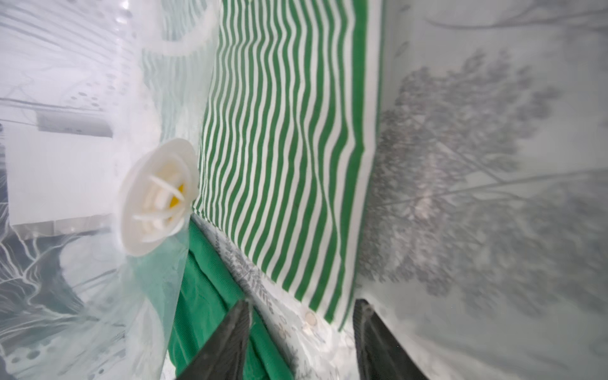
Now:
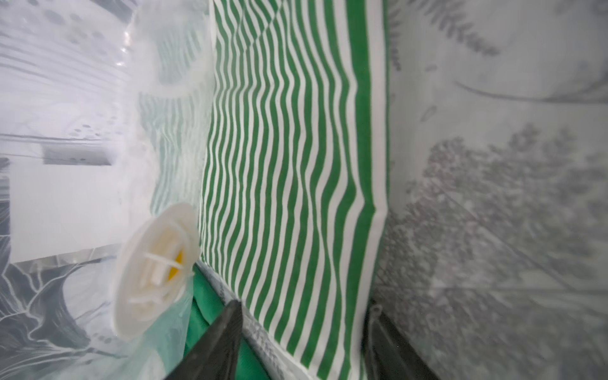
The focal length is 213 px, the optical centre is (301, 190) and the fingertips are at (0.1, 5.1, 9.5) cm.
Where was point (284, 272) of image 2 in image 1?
[282, 219]
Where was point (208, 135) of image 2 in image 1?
[213, 92]
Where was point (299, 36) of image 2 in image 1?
out of view
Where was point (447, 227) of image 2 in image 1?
[412, 147]
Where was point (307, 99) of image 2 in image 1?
[307, 47]
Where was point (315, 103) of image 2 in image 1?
[314, 50]
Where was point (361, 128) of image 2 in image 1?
[357, 65]
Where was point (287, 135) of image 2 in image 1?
[288, 86]
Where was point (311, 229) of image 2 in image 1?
[310, 176]
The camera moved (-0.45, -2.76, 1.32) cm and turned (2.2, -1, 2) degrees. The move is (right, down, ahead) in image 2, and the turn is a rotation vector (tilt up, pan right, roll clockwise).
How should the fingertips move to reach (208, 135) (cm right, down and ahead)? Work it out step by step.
In image 1: (213, 92)
Lens distortion: small, but non-square pixels can throw off triangulation
Depth ≈ 19.1 cm
Right of the camera ≈ -8.3 cm
Down from the camera ≈ -4.6 cm
Offset = (right, down, depth) − fingertips = (-8.3, -4.6, 19.1) − (0.1, 5.1, 9.5) = (-8.4, -9.7, 9.6) cm
Is that point where the fingertips would close? no
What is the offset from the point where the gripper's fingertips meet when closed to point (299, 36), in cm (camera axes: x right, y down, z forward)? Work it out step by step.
In image 1: out of view, so can't triangulate
Depth ≈ 10.8 cm
Right of the camera ≈ -0.1 cm
Down from the camera ≈ -7.2 cm
Offset = (right, down, depth) − fingertips = (-0.1, -7.2, 10.8) − (0.1, 5.1, 9.5) = (-0.2, -12.3, 1.3) cm
Is that point where the fingertips would close? no
